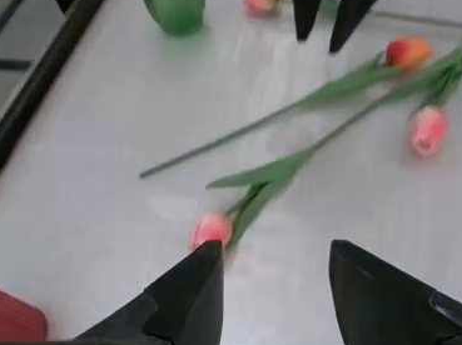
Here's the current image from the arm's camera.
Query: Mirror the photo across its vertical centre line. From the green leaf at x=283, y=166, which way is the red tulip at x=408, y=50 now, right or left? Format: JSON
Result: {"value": "left"}
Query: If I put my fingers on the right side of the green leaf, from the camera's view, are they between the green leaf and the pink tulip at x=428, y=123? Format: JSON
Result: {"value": "yes"}
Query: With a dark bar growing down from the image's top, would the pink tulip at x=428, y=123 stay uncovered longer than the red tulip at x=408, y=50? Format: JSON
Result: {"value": "yes"}
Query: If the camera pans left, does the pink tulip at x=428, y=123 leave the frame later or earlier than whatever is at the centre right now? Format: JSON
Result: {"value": "earlier"}
